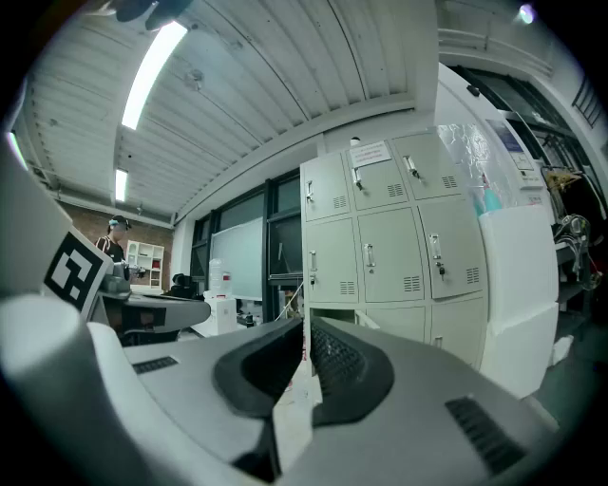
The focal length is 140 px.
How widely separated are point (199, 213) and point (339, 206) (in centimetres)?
334.0

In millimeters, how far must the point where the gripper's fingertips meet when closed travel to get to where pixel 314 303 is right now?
664

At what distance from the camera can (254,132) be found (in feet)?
5.163

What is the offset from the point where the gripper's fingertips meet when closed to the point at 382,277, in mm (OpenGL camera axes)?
(349, -96, -491)

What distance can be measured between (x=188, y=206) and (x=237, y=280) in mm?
2274

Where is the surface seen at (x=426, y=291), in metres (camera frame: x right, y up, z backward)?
(0.514, -0.203, -0.497)

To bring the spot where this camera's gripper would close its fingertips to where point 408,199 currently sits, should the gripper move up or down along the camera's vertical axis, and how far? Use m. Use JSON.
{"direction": "up", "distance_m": 0.272}

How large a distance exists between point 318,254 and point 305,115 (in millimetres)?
1812

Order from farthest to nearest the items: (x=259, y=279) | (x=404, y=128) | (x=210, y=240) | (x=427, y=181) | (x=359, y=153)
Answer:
(x=210, y=240) → (x=259, y=279) → (x=404, y=128) → (x=359, y=153) → (x=427, y=181)

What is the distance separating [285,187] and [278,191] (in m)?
0.127

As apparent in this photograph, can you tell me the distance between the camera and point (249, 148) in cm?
181.8

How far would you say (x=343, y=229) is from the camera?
72.4 cm

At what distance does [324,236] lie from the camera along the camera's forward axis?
0.765 m

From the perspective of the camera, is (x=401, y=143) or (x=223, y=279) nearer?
(x=401, y=143)

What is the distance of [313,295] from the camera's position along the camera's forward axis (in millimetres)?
729

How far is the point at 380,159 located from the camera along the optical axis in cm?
69.0

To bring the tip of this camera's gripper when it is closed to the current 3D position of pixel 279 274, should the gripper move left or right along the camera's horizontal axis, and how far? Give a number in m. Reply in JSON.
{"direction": "left", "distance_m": 0.320}

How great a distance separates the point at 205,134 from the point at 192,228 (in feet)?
7.781

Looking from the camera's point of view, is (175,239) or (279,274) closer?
(279,274)

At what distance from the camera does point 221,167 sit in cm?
205.2

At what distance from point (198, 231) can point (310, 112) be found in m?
3.402

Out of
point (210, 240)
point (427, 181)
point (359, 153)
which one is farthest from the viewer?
point (210, 240)

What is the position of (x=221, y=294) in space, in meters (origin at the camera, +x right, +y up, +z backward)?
(-0.980, -0.577, -1.469)

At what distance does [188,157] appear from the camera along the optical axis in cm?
161.7

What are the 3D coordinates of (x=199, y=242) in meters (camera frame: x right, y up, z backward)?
(-2.399, 0.053, -2.763)

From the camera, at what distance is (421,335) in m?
0.462

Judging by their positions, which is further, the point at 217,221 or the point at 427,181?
the point at 217,221
